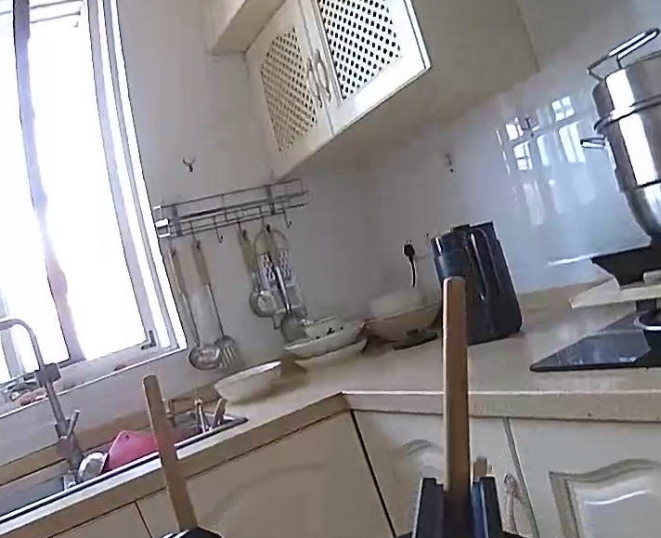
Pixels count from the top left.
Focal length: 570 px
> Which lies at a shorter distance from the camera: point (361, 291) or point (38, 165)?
Point (38, 165).
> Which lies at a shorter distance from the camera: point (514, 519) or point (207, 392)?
Point (514, 519).
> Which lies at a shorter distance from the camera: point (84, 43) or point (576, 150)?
Point (576, 150).
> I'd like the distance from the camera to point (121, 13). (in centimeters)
Approx. 158 centimeters.
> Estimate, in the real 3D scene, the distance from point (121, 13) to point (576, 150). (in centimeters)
Approx. 138 centimeters.
